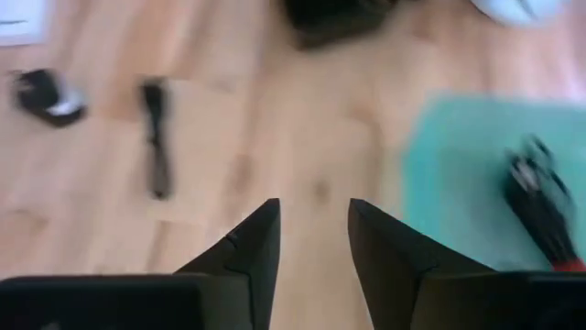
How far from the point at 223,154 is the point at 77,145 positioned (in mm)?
130

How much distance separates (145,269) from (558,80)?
0.40 meters

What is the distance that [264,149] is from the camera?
256mm

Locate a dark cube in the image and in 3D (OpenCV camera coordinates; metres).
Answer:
(41, 93), at (-0.195, -0.054, 0.231)

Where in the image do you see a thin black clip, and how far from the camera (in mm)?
(157,137), 258 mm

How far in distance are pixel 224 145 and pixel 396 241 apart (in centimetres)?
20.5

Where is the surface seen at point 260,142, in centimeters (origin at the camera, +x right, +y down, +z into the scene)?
(-2.6, -1.8, 25.8)

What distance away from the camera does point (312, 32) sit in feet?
0.81

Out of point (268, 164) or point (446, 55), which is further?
point (446, 55)

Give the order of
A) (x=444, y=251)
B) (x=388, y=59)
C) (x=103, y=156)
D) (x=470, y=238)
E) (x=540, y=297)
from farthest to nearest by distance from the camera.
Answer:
(x=388, y=59) > (x=103, y=156) > (x=470, y=238) > (x=444, y=251) > (x=540, y=297)

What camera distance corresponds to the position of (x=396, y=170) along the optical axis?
9.80 inches

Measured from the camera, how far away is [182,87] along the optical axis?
27.6cm

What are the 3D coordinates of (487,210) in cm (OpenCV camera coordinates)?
(15.8, 3.8, 23.8)

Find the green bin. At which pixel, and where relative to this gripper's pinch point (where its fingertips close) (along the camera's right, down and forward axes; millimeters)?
(485,174), offset (151, -9, 137)

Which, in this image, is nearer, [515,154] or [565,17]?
[515,154]

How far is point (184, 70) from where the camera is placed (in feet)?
0.92

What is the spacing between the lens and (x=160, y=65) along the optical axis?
0.930 feet

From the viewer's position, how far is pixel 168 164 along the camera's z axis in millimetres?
252

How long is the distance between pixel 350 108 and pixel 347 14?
0.08 metres

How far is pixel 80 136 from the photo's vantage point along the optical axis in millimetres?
262
